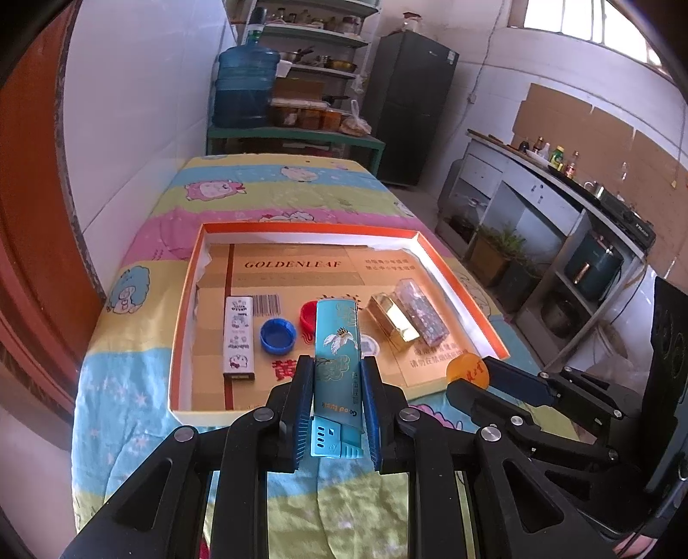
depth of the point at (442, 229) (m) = 1.63
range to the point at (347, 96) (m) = 1.71
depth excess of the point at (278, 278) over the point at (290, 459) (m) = 0.21
